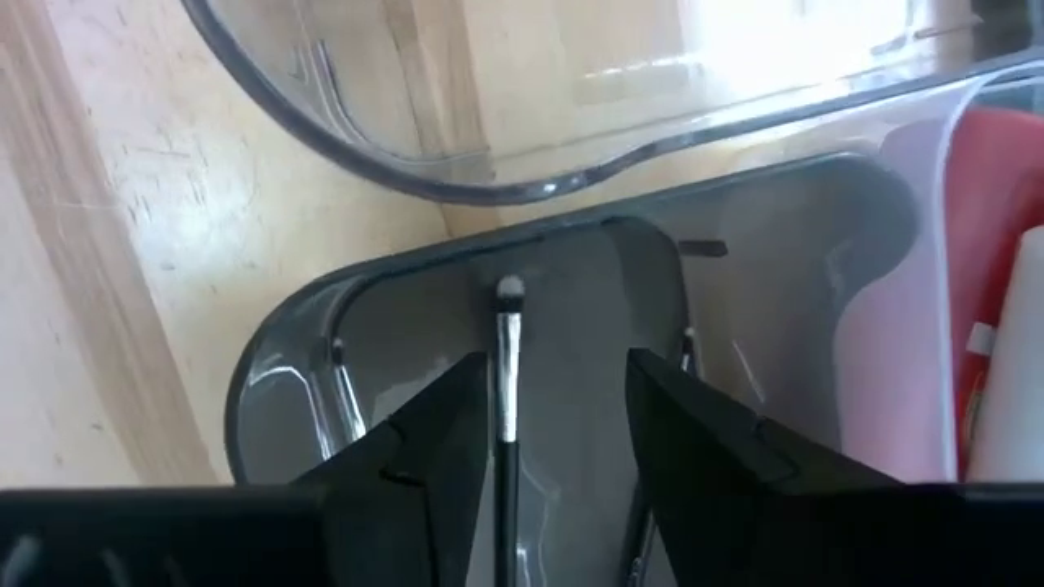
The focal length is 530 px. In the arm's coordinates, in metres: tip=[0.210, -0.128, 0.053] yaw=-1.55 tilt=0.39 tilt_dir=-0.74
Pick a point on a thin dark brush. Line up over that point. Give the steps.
Thin dark brush: pixel (508, 351)
Where the gripper would land: (496, 330)
Error right in the picture ≈ 0.004 m
Error up in the picture ≈ -0.007 m
Picture right, in the arm's axes = (cos(yaw), sin(yaw)) = (cos(-1.55), sin(-1.55)) = (0.021, -1.000)
Picture up, in the arm's axes = (-sin(yaw), cos(yaw)) = (1.000, 0.021)
Move = error right × picture right + error up × picture up = 0.004 × (0.021, -1.000) + (-0.007) × (1.000, 0.021) = (-0.007, -0.004) m
Target = tip + move = (0.210, -0.128) + (-0.007, -0.004) = (0.203, -0.132) m
Length of the move = √((-0.007)² + (-0.004)²) = 0.008 m
Lined up already (within 0.02 m)? 0.008 < 0.02, so yes
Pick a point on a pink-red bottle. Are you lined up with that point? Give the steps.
Pink-red bottle: pixel (992, 212)
Where the gripper would land: (496, 330)
Error right in the picture ≈ 0.141 m
Error up in the picture ≈ 0.038 m
Picture right, in the arm's axes = (cos(yaw), sin(yaw)) = (cos(-1.55), sin(-1.55)) = (0.021, -1.000)
Picture up, in the arm's axes = (-sin(yaw), cos(yaw)) = (1.000, 0.021)
Move = error right × picture right + error up × picture up = 0.141 × (0.021, -1.000) + 0.038 × (1.000, 0.021) = (0.041, -0.140) m
Target = tip + move = (0.210, -0.128) + (0.041, -0.140) = (0.251, -0.268) m
Length of the move = √(0.041² + (-0.140)²) = 0.146 m
Lined up (within 0.02 m)? 0.146 ≥ 0.02, so no
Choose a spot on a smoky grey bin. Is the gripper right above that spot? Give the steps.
Smoky grey bin: pixel (291, 380)
Where the gripper would land: (496, 330)
Error right in the picture ≈ -0.063 m
Error up in the picture ≈ -0.012 m
Picture right, in the arm's axes = (cos(yaw), sin(yaw)) = (cos(-1.55), sin(-1.55)) = (0.021, -1.000)
Picture up, in the arm's axes = (-sin(yaw), cos(yaw)) = (1.000, 0.021)
Move = error right × picture right + error up × picture up = -0.063 × (0.021, -1.000) + (-0.012) × (1.000, 0.021) = (-0.013, 0.063) m
Target = tip + move = (0.210, -0.128) + (-0.013, 0.063) = (0.197, -0.065) m
Length of the move = √((-0.013)² + 0.063²) = 0.064 m
Lined up (within 0.02 m)? 0.064 ≥ 0.02, so no
